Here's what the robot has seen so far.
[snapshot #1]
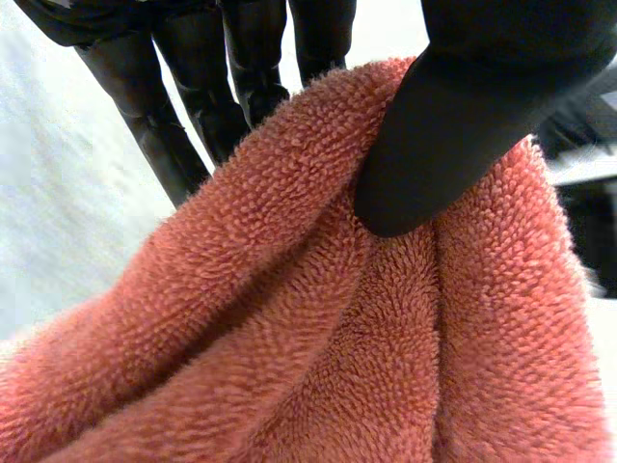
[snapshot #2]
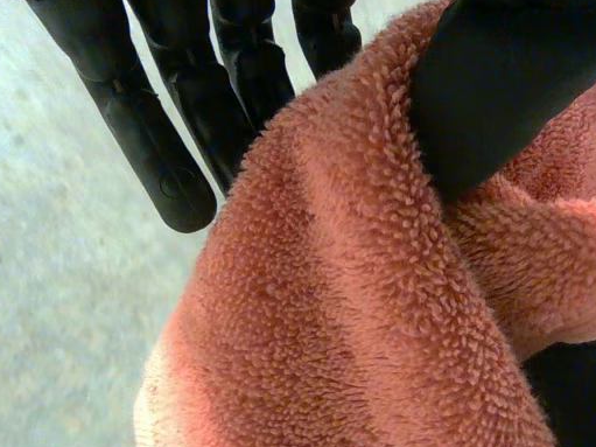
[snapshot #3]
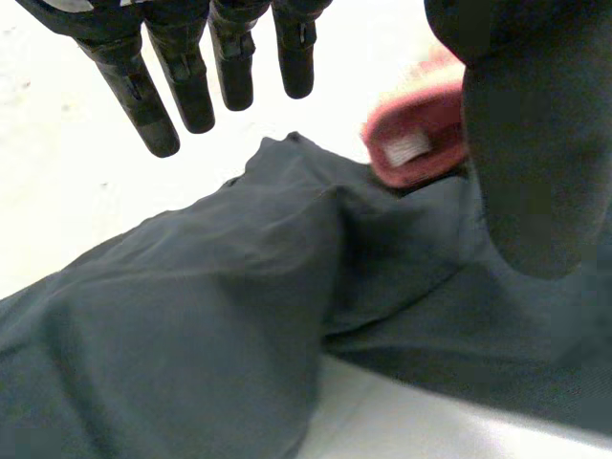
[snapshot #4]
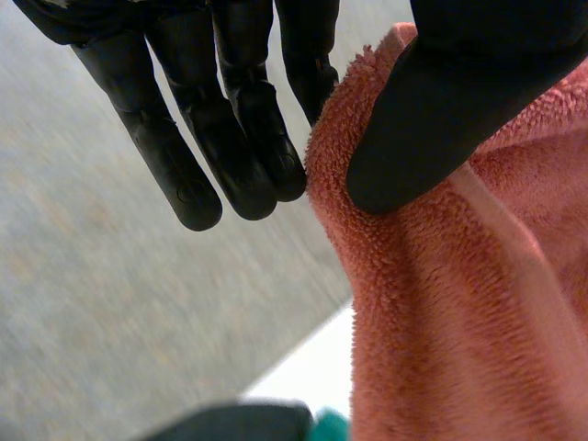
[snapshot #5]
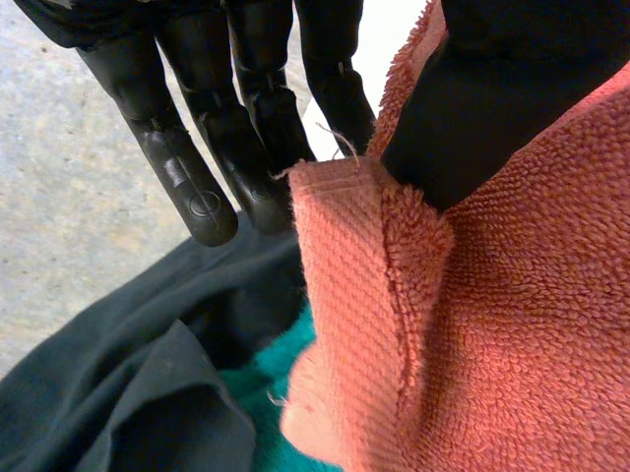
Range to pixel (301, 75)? around 56.9 cm
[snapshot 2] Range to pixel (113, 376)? around 64.3 cm
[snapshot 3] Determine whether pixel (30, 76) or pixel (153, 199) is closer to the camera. pixel (30, 76)
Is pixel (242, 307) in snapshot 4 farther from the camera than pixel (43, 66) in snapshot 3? yes
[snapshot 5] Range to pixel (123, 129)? around 49.6 cm
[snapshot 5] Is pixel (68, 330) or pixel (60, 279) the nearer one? pixel (68, 330)
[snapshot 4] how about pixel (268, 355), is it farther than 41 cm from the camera yes
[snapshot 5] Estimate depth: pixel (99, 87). around 47.9 cm
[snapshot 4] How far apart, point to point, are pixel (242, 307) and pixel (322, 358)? around 17.3 cm
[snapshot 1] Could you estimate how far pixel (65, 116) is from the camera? around 55.0 cm
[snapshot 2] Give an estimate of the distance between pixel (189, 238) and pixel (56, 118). around 24.6 cm
